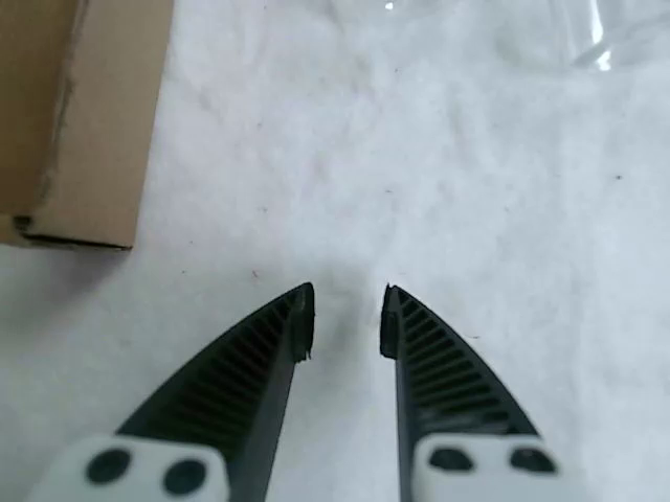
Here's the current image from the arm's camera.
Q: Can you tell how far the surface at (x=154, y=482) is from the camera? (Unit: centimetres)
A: 6.7 centimetres
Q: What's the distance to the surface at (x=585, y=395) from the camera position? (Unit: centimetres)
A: 18.8 centimetres
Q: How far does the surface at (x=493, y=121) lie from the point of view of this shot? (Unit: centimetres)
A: 19.5 centimetres
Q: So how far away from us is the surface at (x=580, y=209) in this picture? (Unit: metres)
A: 0.194 metres
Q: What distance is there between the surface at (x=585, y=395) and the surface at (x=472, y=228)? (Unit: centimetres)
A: 8.0 centimetres
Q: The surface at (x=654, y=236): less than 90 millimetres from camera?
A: no
